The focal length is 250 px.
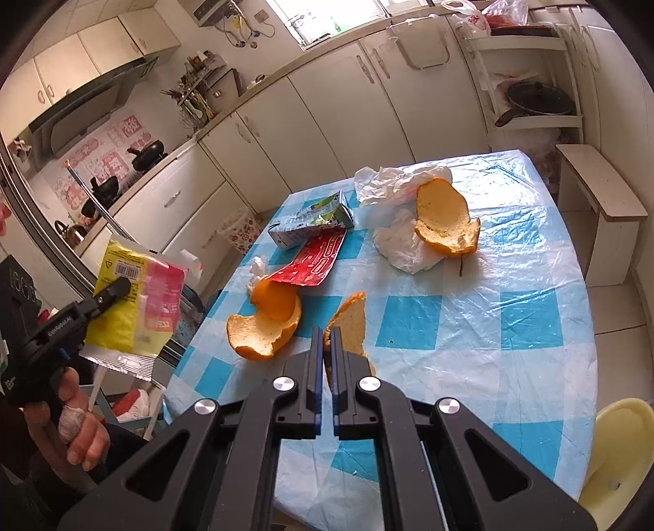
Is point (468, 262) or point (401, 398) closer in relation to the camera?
point (401, 398)

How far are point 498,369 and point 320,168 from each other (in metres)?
1.27

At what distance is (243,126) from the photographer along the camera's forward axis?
1133 millimetres

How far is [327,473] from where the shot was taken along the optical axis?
14.9cm

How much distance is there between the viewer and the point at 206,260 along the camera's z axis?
52.91 inches

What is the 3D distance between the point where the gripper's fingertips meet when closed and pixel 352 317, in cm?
1.9

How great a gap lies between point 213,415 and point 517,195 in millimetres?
351

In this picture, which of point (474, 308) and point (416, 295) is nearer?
point (474, 308)

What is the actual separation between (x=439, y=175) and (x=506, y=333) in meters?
0.21

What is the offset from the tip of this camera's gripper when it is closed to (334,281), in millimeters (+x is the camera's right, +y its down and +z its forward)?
(8, -27, 173)

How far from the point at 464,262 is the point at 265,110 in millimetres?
1222

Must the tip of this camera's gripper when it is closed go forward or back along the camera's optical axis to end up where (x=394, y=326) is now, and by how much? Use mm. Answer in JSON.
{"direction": "forward", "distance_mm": 92}

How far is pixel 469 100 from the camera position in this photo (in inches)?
27.44

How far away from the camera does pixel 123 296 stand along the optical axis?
0.18 m

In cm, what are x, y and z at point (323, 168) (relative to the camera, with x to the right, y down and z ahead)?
(-1.7, -54.9, 123.8)

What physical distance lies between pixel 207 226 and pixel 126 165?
0.88 meters

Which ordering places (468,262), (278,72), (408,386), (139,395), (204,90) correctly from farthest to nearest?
(204,90) > (278,72) > (139,395) > (468,262) > (408,386)

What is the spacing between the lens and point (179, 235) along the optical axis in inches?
47.05

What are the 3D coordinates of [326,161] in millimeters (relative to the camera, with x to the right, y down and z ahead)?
(-2, -571, 1198)

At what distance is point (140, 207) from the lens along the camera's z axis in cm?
99.5

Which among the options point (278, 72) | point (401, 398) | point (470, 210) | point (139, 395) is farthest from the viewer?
point (278, 72)

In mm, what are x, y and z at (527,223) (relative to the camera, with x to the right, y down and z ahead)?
(218, -55, 206)

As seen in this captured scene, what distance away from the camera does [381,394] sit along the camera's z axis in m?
0.07

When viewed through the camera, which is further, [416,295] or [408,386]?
[416,295]

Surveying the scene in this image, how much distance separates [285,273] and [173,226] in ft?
3.94

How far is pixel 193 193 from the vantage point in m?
1.27

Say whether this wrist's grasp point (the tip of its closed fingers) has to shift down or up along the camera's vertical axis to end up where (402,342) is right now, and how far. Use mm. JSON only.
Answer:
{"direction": "down", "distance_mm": 23}
